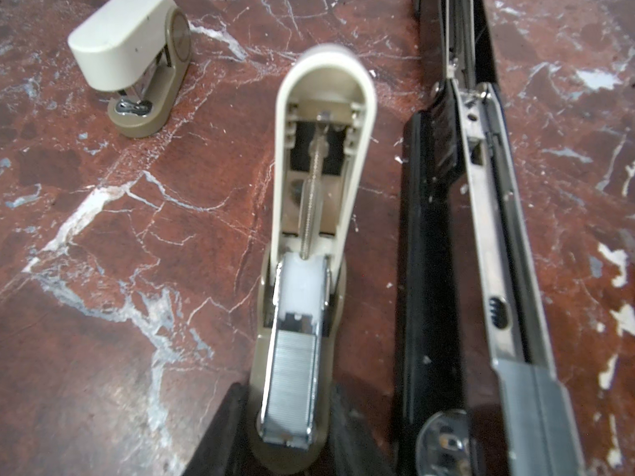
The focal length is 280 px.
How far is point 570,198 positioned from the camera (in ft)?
0.46

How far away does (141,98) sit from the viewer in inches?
4.91

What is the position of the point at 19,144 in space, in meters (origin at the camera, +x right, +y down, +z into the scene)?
(-0.150, -0.044, 0.124)

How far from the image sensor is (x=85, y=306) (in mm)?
101

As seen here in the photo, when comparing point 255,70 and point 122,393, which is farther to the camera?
point 255,70

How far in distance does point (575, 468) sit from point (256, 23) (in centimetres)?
21.8

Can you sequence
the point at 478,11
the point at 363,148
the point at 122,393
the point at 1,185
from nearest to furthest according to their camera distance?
the point at 363,148 < the point at 122,393 < the point at 1,185 < the point at 478,11

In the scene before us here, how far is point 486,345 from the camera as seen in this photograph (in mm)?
81

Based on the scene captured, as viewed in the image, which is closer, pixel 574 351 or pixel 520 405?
pixel 520 405

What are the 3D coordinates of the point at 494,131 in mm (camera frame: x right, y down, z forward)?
(65, -37, 115)

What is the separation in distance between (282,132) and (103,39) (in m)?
0.10

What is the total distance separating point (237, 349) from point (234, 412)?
0.03m

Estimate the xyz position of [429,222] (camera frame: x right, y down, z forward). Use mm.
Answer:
(43, -6, 117)

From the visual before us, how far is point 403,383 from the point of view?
100 millimetres

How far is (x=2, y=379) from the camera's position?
0.09 meters

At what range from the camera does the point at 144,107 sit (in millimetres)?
127

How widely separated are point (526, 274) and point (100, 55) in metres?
0.16

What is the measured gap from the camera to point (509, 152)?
0.11 meters

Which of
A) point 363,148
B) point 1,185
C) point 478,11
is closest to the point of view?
point 363,148

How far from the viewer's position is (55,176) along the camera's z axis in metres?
0.12

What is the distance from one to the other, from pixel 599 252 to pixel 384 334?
0.10 meters

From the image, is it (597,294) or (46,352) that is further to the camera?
(597,294)

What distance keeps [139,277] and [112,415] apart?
46 millimetres
